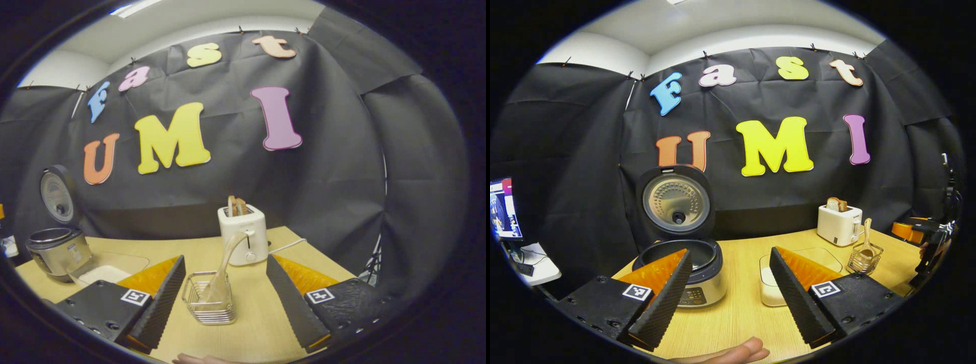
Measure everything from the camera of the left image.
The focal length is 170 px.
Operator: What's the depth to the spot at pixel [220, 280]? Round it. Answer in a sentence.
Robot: I'd say 21 cm.
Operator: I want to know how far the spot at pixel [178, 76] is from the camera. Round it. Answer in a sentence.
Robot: I'd say 68 cm.
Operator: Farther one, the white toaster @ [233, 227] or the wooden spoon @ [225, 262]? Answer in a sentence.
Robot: That's the white toaster.
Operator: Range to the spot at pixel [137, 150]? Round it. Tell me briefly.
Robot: Close to 67 cm.
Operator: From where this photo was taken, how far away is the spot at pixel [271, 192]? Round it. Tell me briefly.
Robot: 65 cm, roughly.
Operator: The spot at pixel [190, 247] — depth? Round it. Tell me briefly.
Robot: Looks like 57 cm.
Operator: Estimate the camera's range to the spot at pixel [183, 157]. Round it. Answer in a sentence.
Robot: It's roughly 64 cm from the lens.
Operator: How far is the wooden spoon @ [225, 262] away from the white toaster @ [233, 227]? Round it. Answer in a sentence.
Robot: It comes to 17 cm.
